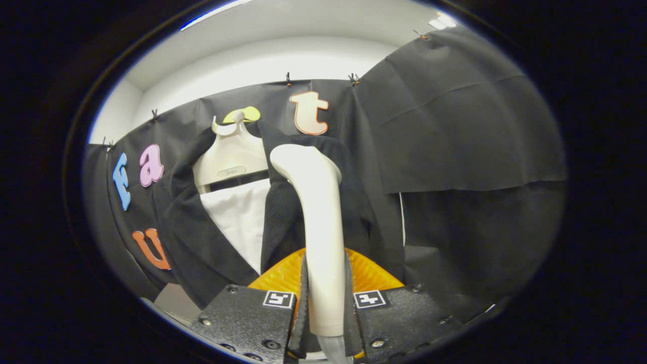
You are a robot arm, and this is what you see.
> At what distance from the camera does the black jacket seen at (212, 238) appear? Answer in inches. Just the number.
6.8
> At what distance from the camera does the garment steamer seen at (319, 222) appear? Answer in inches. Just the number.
4.7
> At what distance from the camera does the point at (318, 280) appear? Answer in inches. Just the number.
3.6
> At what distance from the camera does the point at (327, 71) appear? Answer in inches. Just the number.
31.6
